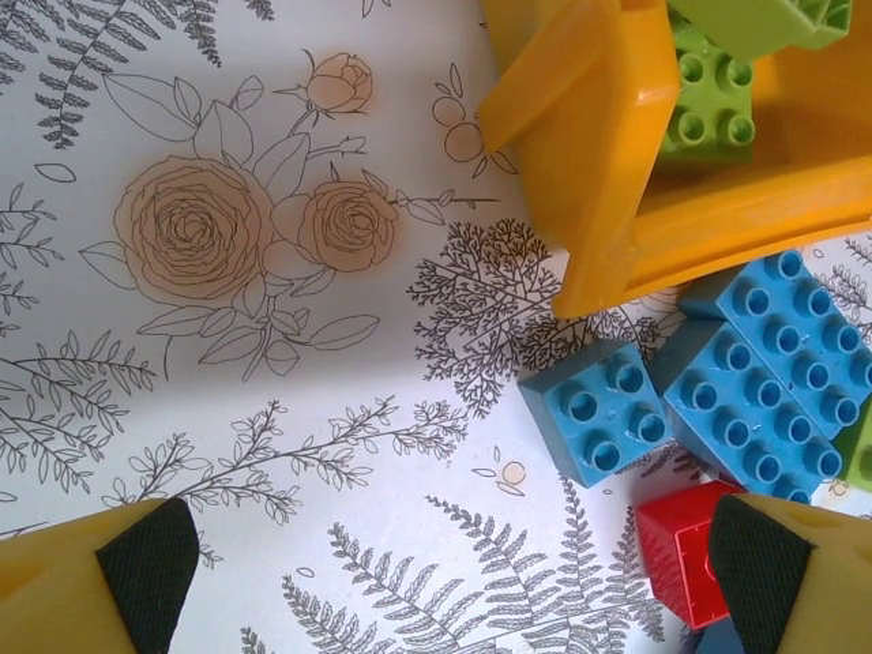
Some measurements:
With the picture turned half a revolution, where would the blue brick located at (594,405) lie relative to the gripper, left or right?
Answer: left
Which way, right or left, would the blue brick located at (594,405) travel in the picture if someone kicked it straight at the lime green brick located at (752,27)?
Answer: right
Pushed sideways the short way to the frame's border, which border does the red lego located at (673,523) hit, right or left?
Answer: right
